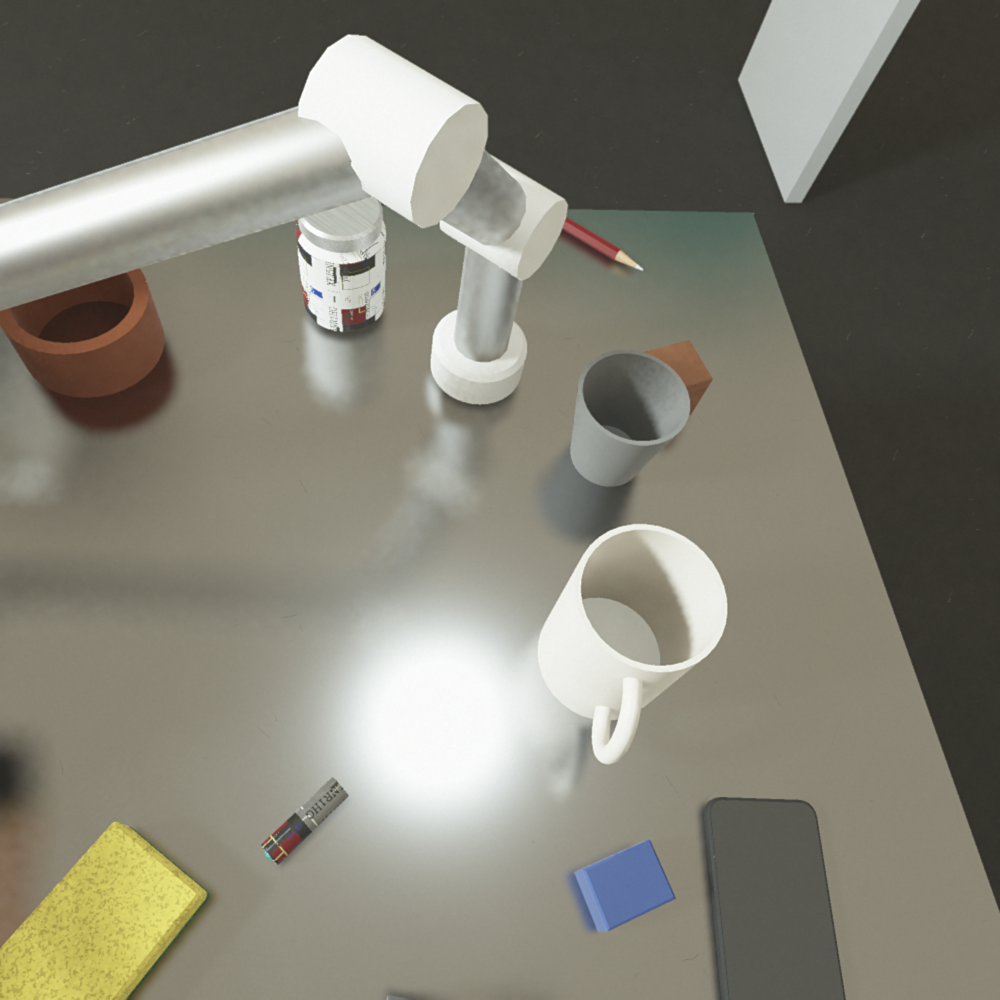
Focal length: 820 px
more distant: the surface at (791, 847) or the pencil seen at (597, 243) - The pencil seen at (597, 243)
viewer distance to the cup seen at (627, 411) - 23.1 inches
the surface at (456, 154) distance from viewpoint - 12.7 inches
the surface at (293, 500) to the battery seen at (304, 821) depth separation - 4.0 inches
the jar seen at (343, 264) z-depth - 21.5 inches
